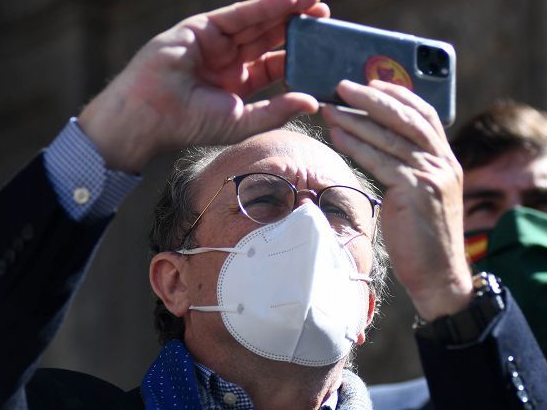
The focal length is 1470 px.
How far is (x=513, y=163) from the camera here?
3.89m

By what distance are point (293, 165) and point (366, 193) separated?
17cm

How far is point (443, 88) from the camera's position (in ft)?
9.02

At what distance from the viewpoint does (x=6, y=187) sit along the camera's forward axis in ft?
7.95

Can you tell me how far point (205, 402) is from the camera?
276cm

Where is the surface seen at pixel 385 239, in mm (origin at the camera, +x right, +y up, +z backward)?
(190, -59, -2503)

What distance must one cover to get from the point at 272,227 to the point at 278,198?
12 cm

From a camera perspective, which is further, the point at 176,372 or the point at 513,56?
the point at 513,56

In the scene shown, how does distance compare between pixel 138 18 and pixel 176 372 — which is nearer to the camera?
pixel 176 372

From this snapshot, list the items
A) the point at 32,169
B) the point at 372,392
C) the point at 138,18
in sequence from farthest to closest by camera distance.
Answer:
the point at 138,18
the point at 372,392
the point at 32,169

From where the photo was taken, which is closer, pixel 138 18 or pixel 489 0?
pixel 489 0

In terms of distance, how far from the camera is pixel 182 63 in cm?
251

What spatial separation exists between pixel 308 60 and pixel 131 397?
0.73 metres

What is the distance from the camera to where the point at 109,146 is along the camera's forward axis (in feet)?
7.98

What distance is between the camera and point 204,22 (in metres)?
2.55

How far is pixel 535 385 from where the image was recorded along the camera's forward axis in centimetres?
251

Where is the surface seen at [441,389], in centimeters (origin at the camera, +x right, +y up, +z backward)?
(28, -31, -247)

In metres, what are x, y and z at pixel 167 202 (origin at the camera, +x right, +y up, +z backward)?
(-0.22, 0.01, -3.08)

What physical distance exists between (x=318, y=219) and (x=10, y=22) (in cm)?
664

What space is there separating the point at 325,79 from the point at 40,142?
621 centimetres

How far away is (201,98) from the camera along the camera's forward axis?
2548 mm

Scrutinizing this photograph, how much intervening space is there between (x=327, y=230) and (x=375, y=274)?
43 cm

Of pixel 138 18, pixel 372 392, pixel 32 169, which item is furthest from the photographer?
pixel 138 18
